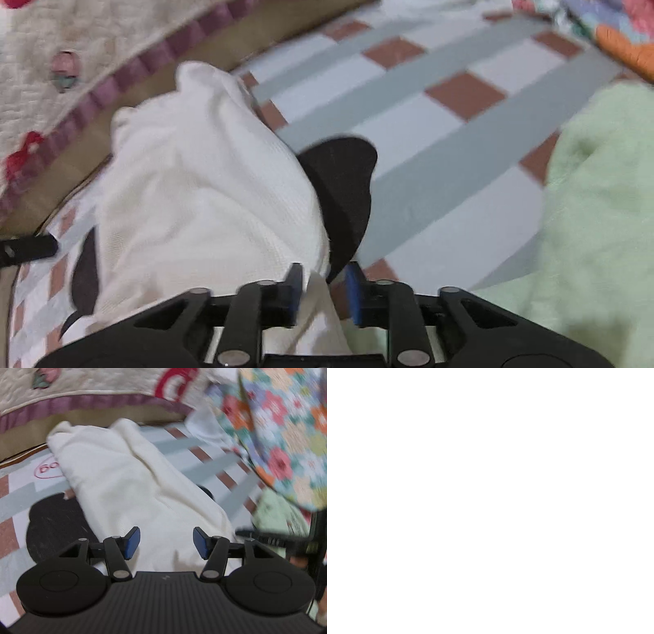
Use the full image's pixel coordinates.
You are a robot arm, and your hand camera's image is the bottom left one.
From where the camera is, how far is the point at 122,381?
1.079 feet

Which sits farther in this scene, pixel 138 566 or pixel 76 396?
pixel 76 396

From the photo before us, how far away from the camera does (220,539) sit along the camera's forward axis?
96 mm

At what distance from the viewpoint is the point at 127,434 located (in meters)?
0.34

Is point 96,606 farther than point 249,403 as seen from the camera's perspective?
No

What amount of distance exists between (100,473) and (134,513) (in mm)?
103

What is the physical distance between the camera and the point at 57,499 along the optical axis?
252 millimetres

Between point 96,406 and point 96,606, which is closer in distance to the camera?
point 96,606

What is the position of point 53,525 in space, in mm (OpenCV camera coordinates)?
(-203, 55, 221)

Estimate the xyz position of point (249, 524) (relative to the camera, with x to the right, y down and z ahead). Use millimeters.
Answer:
(252, 87, 404)

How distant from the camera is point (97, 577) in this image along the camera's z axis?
5.6cm

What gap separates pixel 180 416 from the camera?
2.041 ft

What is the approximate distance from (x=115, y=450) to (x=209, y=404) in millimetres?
491

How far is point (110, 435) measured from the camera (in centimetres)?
34.7

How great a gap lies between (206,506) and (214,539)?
0.23 meters

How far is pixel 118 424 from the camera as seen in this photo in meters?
0.35

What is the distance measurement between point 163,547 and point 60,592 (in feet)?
0.75
